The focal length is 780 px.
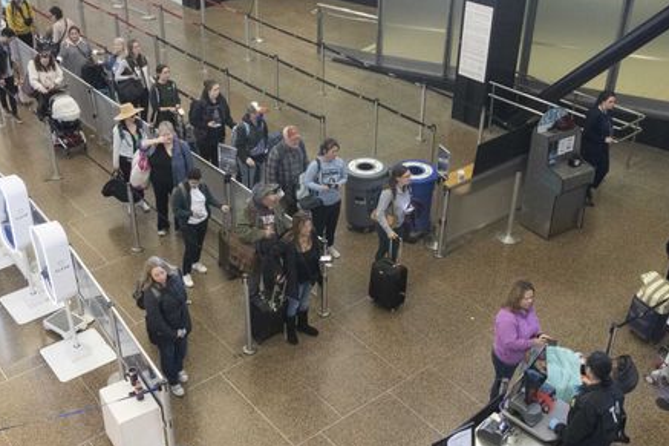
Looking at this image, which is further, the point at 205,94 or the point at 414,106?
the point at 414,106

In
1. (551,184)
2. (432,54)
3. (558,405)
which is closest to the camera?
(558,405)

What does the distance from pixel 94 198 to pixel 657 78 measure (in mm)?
8801

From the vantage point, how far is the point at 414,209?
9.12 metres

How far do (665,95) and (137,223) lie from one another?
27.6 feet

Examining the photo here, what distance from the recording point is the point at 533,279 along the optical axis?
925 centimetres

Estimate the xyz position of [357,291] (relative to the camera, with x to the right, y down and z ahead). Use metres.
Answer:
(0.25, 0.78, 8.93)

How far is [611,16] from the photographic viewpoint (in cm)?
1257

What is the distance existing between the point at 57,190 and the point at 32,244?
3066 mm

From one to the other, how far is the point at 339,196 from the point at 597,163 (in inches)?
146

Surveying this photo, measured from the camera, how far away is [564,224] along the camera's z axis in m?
10.1

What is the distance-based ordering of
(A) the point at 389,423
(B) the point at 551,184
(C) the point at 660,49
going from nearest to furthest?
(A) the point at 389,423 → (B) the point at 551,184 → (C) the point at 660,49

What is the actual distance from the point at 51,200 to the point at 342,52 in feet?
24.3

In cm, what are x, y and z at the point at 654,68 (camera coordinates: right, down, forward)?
(499, -242, 1250)

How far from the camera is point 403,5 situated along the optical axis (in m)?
14.7

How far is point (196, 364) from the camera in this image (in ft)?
25.4

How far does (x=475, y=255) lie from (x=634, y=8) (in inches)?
211

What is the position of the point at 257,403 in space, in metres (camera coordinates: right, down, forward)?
(-0.72, 1.69, 7.28)

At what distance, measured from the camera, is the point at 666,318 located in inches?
313

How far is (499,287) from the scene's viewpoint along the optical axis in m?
9.09

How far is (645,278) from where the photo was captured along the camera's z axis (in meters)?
7.93

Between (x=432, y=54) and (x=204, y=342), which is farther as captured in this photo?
(x=432, y=54)

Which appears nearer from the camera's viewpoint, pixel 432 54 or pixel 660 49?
pixel 660 49
